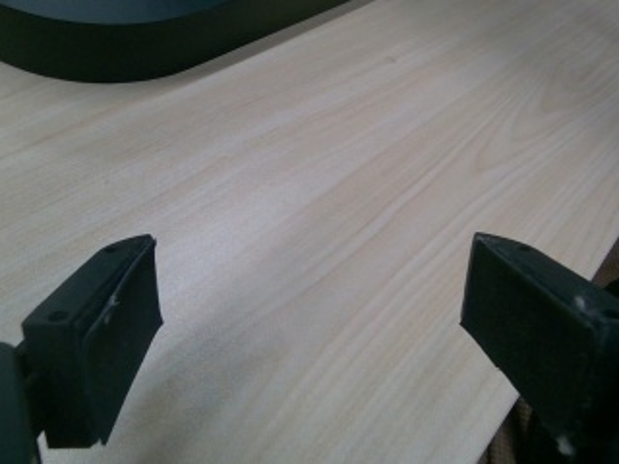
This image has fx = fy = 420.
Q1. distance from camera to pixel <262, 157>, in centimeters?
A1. roughly 18.4 cm

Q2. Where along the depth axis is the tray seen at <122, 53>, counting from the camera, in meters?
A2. roughly 0.166 m

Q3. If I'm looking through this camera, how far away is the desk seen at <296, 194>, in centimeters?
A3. roughly 18.1 cm

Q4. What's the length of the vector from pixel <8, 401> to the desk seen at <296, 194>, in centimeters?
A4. roughly 14.0 cm

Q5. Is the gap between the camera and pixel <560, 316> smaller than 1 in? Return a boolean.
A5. false

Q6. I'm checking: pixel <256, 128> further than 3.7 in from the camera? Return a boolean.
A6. true

